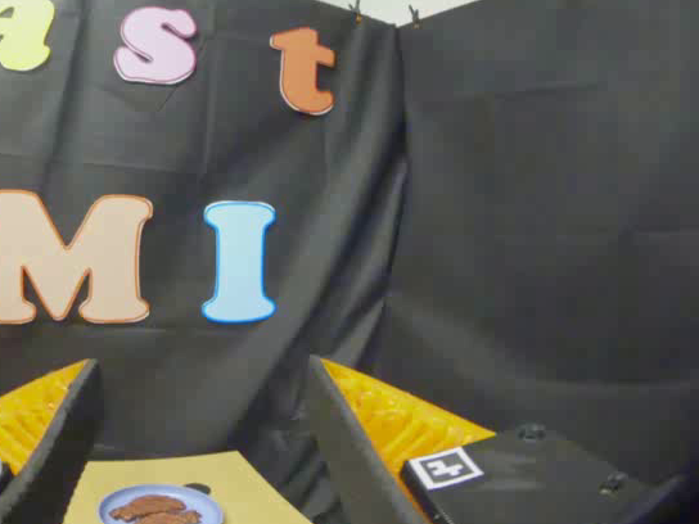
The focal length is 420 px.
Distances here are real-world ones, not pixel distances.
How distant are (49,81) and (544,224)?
103.6 centimetres

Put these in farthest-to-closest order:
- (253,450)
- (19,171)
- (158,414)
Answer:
(253,450) → (158,414) → (19,171)

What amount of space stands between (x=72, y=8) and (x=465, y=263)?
3.508 ft

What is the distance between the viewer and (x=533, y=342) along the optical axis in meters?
0.778

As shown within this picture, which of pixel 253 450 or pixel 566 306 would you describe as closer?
pixel 566 306

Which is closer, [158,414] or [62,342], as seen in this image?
[62,342]

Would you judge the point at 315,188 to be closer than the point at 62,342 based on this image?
No

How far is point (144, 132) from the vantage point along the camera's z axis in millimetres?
719

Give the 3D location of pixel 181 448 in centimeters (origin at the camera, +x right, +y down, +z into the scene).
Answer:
(-32.5, 49.1, 80.0)

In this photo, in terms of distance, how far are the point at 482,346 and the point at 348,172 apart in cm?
52.8

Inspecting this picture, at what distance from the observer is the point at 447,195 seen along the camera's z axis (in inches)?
36.35

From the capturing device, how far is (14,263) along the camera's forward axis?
0.613 m

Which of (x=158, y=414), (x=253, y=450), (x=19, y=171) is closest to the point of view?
(x=19, y=171)

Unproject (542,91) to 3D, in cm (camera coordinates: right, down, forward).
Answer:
(42.4, -35.7, 73.4)

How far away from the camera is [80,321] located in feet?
2.270

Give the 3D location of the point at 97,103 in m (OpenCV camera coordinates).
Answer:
(-0.483, -0.355, 0.661)

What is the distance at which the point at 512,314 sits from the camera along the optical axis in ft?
2.670

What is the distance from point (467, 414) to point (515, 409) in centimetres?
11.5

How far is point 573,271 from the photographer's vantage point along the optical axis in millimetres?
726

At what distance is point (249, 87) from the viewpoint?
2.696 feet

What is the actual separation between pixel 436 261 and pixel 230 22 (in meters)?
0.777

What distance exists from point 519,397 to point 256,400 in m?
0.561

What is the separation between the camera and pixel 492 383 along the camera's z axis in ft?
2.708
